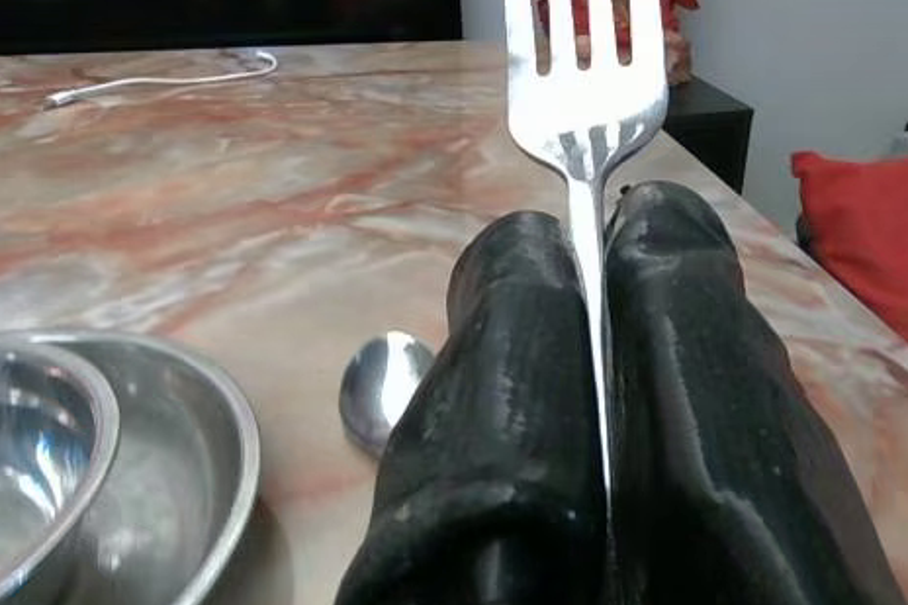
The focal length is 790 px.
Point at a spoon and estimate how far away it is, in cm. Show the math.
Location: (378, 386)
Edges: (348, 437), (407, 333)
Apparent span = sqrt((407 - 348)^2 + (437 - 333)^2) = 120 px
Real span: about 4.8 cm
Distance from the camera = focal length * real span / apparent span = 790 * 4.8 / 120 = 31.6 cm
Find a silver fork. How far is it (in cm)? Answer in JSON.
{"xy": [588, 104], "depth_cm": 11.4}
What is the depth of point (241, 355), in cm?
34.8
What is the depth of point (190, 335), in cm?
36.2
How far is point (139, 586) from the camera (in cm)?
21.6
